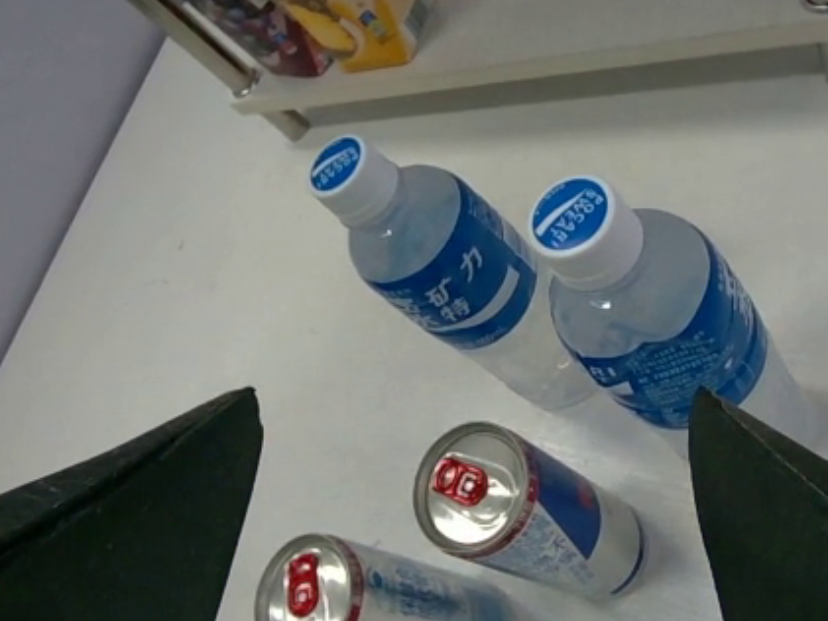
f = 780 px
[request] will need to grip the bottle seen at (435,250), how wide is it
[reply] My estimate is 0.061 meters.
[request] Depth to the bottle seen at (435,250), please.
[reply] Estimated at 0.317 meters.
